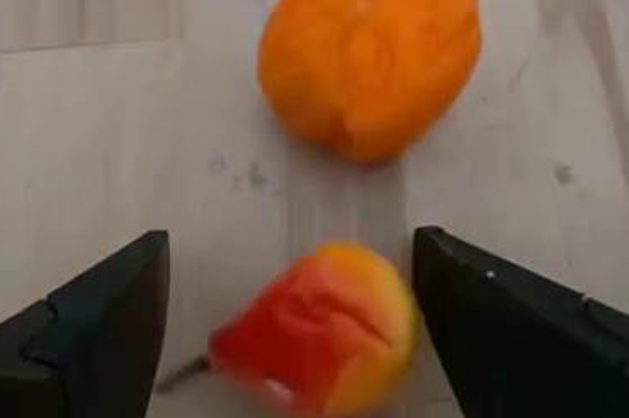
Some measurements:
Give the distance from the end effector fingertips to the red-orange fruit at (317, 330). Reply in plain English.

Straight-line range from the fingertips to the red-orange fruit at (317, 330): 26 millimeters.

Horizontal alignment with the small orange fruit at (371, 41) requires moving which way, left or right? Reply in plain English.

For alignment with the small orange fruit at (371, 41), the direction of travel is right.

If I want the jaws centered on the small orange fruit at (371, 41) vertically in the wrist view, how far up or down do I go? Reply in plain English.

Viewed through the wrist-mounted camera, the small orange fruit at (371, 41) is displaced vertically from the gripper's boresight by 42 millimeters up.

